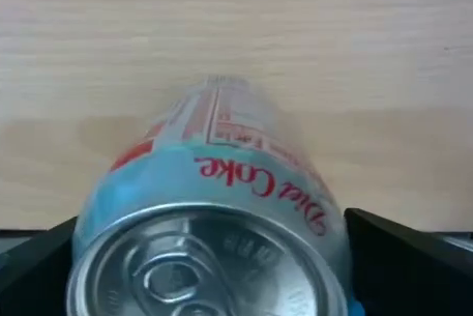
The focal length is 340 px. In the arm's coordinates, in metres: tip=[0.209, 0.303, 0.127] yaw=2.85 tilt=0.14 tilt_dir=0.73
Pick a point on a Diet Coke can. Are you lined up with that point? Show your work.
Diet Coke can: at (202, 243)
Where the gripper would land: (233, 229)
Error right in the image ~ -0.007 m
Error up in the image ~ 0.021 m, ignoring height (the point only appears below the landing spot because of the viewpoint)
Image right, in the arm's axes = (cos(yaw), sin(yaw)) = (cos(2.85), sin(2.85)) = (-0.958, 0.287)
Image up, in the arm's axes = (-sin(yaw), cos(yaw)) = (-0.287, -0.958)
Move = error right * image right + error up * image up = -0.007 * (-0.958, 0.287) + 0.021 * (-0.287, -0.958) = (0.001, -0.022) m
New position = tip + move = (0.209, 0.303) + (0.001, -0.022) = (0.210, 0.281) m
Distance to move = sqrt(0.001**2 + (-0.022)**2) = 0.022 m
Lined up (within 0.02 m)? 0.022 >= 0.02, so no
